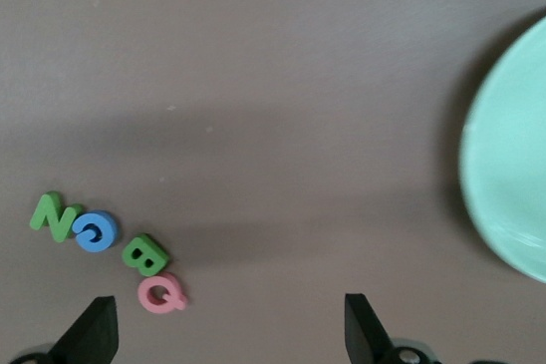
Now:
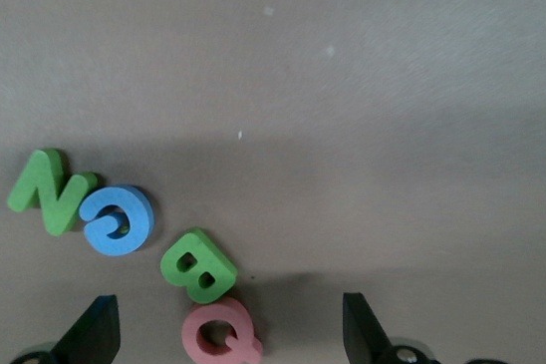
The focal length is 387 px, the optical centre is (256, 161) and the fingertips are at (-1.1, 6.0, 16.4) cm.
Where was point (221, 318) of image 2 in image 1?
[159, 284]
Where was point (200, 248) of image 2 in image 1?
[144, 246]
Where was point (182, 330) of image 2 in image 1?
[138, 292]
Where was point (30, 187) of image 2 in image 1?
[42, 215]
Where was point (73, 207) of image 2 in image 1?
[68, 226]
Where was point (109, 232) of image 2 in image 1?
[90, 239]
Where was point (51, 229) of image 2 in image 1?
[56, 239]
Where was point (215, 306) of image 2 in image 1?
[155, 277]
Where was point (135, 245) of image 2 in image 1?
[106, 246]
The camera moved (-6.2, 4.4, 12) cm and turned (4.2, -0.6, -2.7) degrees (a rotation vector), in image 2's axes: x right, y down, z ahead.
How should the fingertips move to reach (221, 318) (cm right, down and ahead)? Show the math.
Match in image 1: (159, 284)
Lens distortion: small
Corrected for the turn = (159, 284) rotated by (-4.2, 0.6, 2.7) degrees = (154, 311)
Disparity in x = 154 − 221 = -67 px
Pixels from centre = 154 − 256 = -102 px
Depth = (focal length × move right − pixels from centre × move ahead) ÷ disparity = (387 × (-6.2) − (-102) × 12) ÷ (-67) = (-2399.4 − (-1224)) ÷ (-67) = -1175.4 ÷ (-67) = 17.5 cm
Right of the camera = (x − centre x) × depth ÷ focal length = (221 − 256) × 17.5 ÷ 387 = -1.6 cm
Down from the camera = (y − centre y) × depth ÷ focal length = (318 − 161) × 17.5 ÷ 387 = 7.1 cm
From the fingertips = (right, down, depth) − fingertips = (-1.6, 7.1, 17.5) − (-1.1, 6.0, 16.4) = (-0.5, 1.1, 1.1) cm
Between the fingers? maybe
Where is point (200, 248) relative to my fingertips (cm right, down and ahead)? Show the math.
Match in image 1: (144, 246)
Lens distortion: small
Corrected for the turn = (144, 246) rotated by (-4.2, 0.6, 2.7) degrees = (142, 271)
Disparity in x = 142 − 200 = -58 px
Pixels from centre = 142 − 256 = -114 px
Depth = (focal length × move right − pixels from centre × move ahead) ÷ disparity = (387 × (-6.2) − (-114) × 12) ÷ (-58) = (-2399.4 − (-1368)) ÷ (-58) = -1031.4 ÷ (-58) = 17.8 cm
Right of the camera = (x − centre x) × depth ÷ focal length = (200 − 256) × 17.8 ÷ 387 = -2.6 cm
Down from the camera = (y − centre y) × depth ÷ focal length = (248 − 161) × 17.8 ÷ 387 = 4.0 cm
From the fingertips = (right, down, depth) − fingertips = (-2.6, 4.0, 17.8) − (-1.1, 6.0, 16.4) = (-1.5, -2.0, 1.4) cm
Between the fingers? no
